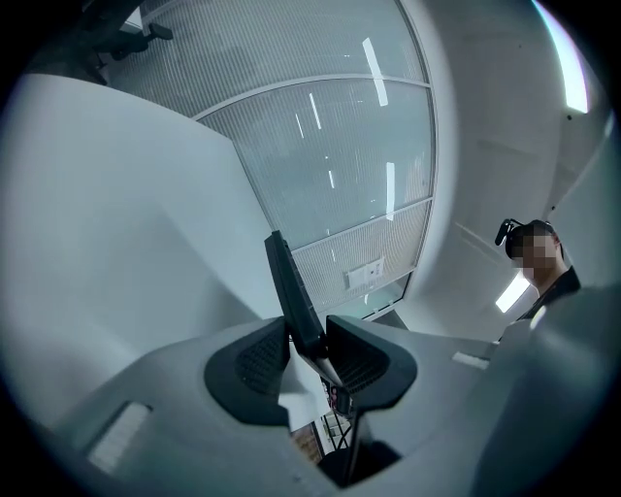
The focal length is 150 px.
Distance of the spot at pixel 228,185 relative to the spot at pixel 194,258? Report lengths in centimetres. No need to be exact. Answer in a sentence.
distance from the spot at pixel 194,258 to the spot at pixel 228,185 is roughly 42 centimeters

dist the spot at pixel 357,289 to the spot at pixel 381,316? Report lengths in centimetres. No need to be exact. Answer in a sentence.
The distance separating the spot at pixel 357,289 and the spot at pixel 381,316 is roughly 193 centimeters.

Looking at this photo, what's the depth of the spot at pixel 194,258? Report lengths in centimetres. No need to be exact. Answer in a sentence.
In camera coordinates, the spot at pixel 194,258 has a depth of 22 centimeters.

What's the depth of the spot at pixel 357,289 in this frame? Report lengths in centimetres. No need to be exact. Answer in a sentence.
Seen from the camera, the spot at pixel 357,289 lies at a depth of 205 centimeters.

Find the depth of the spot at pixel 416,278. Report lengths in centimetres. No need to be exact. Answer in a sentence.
The photo places the spot at pixel 416,278 at a depth of 246 centimeters.

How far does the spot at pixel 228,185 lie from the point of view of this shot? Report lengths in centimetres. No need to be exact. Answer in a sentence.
In this image, the depth of the spot at pixel 228,185 is roughly 51 centimeters.

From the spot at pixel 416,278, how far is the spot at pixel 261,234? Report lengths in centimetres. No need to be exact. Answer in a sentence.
The 3D distance between the spot at pixel 416,278 and the spot at pixel 261,234 comes to 292 centimeters.

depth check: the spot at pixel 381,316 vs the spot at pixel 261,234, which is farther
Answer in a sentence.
Depth comparison of the spot at pixel 381,316 and the spot at pixel 261,234: the farther is the spot at pixel 381,316.

